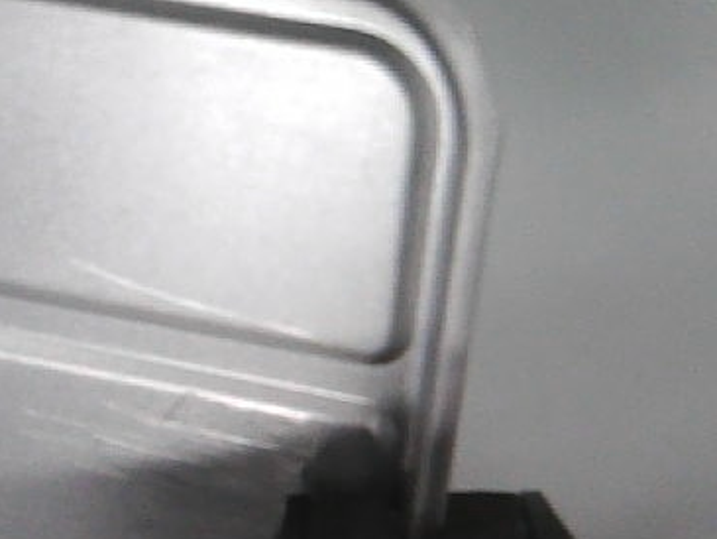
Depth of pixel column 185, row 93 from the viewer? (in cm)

Around 11.5 cm

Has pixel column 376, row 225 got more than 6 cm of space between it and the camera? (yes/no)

Yes

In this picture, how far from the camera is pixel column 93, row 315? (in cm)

Around 10.8 cm

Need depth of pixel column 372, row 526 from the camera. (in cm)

Around 10.1 cm

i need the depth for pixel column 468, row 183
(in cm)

Around 10.8 cm

